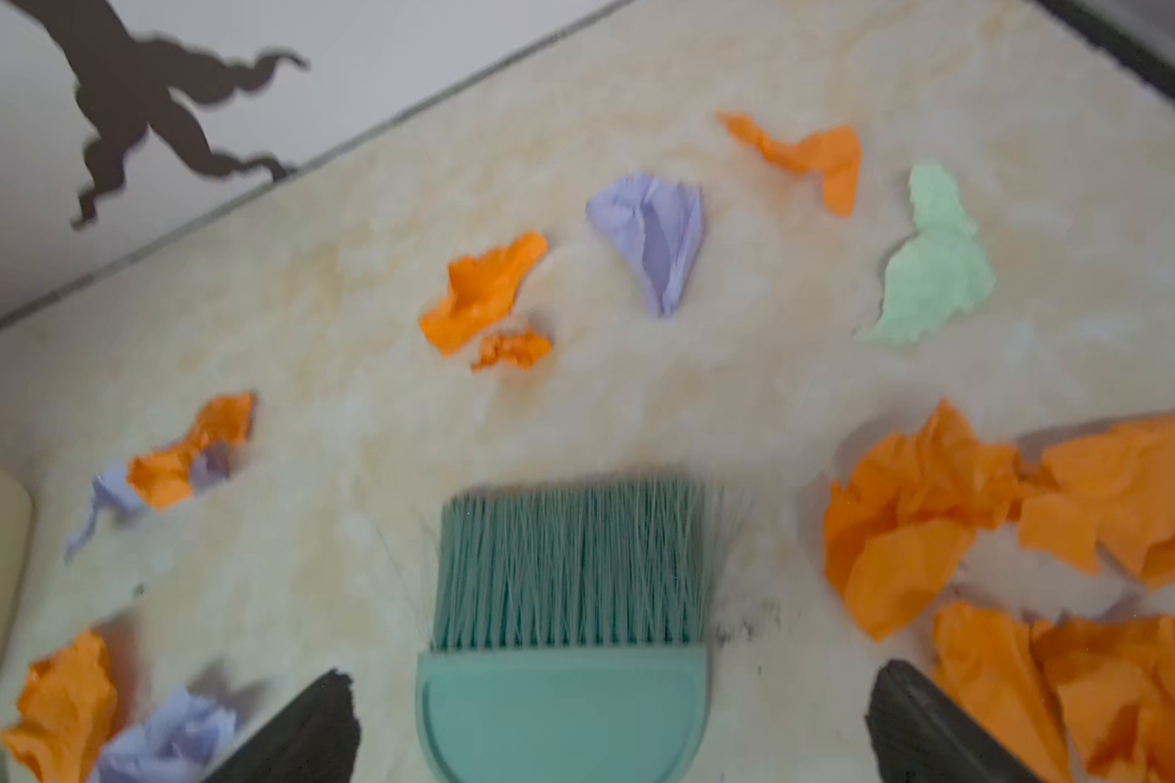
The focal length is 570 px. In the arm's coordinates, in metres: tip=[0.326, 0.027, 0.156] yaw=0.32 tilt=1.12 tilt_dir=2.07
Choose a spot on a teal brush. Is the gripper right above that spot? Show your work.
Teal brush: pixel (565, 666)
Spot straight below the gripper: (739, 752)
Offset right in the picture ≈ -0.062 m
Offset up in the picture ≈ 0.028 m
Picture right, in the arm's axes = (cos(yaw), sin(yaw)) = (cos(0.32), sin(0.32)) = (0.949, 0.315)
Picture up, in the arm's axes = (-sin(yaw), cos(yaw)) = (-0.315, 0.949)
Move = offset right × picture right + offset up × picture up = -0.062 × (0.949, 0.315) + 0.028 × (-0.315, 0.949) = (-0.068, 0.007) m
Target = tip + move = (0.326, 0.027) + (-0.068, 0.007) = (0.258, 0.034) m
Distance to move = √((-0.068)² + 0.007²) = 0.068 m
Lined up (within 0.02 m)? 0.068 ≥ 0.02, so no
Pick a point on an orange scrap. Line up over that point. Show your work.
Orange scrap: pixel (487, 278)
Spot straight below the gripper: (739, 752)
Offset right in the picture ≈ -0.103 m
Offset up in the picture ≈ 0.211 m
Picture right, in the arm's axes = (cos(yaw), sin(yaw)) = (cos(0.32), sin(0.32)) = (0.949, 0.315)
Picture up, in the arm's axes = (-sin(yaw), cos(yaw)) = (-0.315, 0.949)
Move = offset right × picture right + offset up × picture up = -0.103 × (0.949, 0.315) + 0.211 × (-0.315, 0.949) = (-0.164, 0.168) m
Target = tip + move = (0.326, 0.027) + (-0.164, 0.168) = (0.162, 0.195) m
Distance to move = √((-0.164)² + 0.168²) = 0.235 m
Already lined up (within 0.02 m)? 0.235 ≥ 0.02, so no
